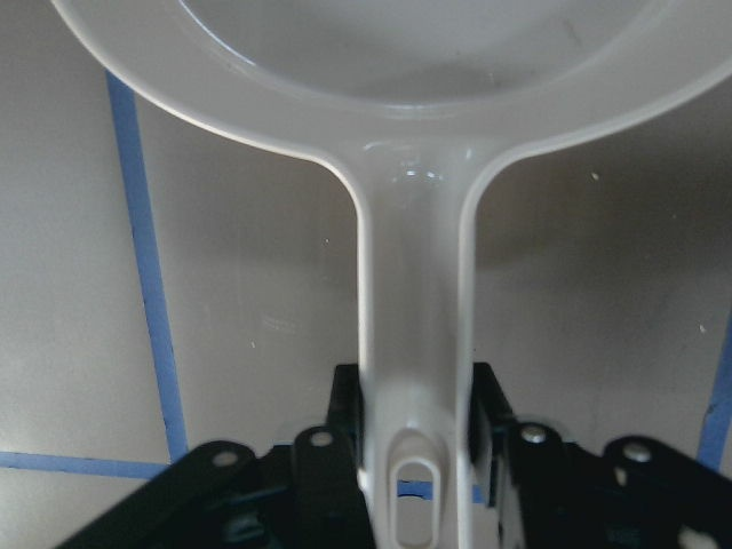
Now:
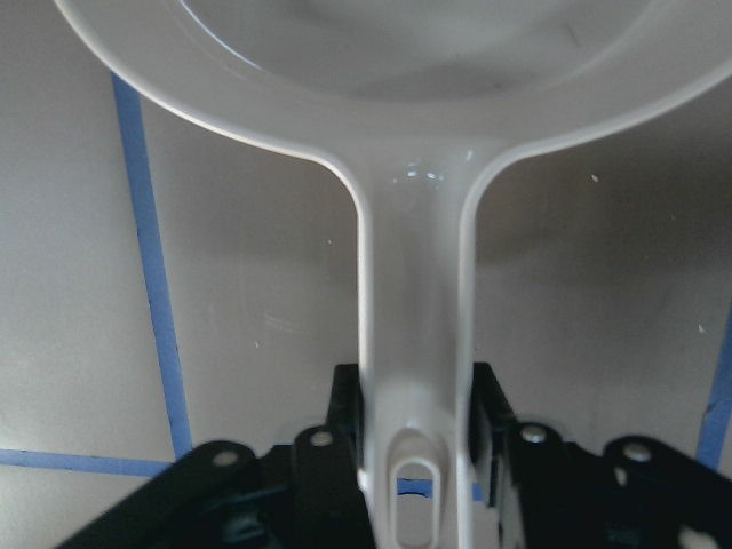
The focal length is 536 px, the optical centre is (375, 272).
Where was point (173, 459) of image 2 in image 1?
[168, 460]
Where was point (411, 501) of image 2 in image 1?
[410, 502]
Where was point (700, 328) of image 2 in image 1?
[701, 328]
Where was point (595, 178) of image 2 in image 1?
[595, 177]
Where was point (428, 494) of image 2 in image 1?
[427, 496]
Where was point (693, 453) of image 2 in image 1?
[694, 454]
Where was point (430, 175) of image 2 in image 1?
[430, 174]
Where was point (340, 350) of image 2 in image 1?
[338, 351]
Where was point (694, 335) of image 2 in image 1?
[695, 336]
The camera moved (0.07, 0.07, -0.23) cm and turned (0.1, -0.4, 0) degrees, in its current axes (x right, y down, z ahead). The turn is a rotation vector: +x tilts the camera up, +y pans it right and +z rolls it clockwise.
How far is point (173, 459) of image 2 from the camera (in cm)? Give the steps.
Match in image 1: (168, 460)
Lens distortion: small
With the camera's turn undone = (168, 460) rotated by (-0.1, 0.4, 0) degrees = (172, 461)
Shift in y = 461 - 459 = 2 px, too small to triangulate
Estimated depth ≈ 25.8 cm
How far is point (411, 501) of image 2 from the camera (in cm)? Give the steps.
Match in image 1: (410, 502)
Lens distortion: small
With the camera's turn undone = (410, 502) rotated by (-0.1, 0.4, 0) degrees = (414, 503)
Shift in x = 414 - 411 = 3 px, too small to triangulate
Estimated depth ≈ 24.9 cm
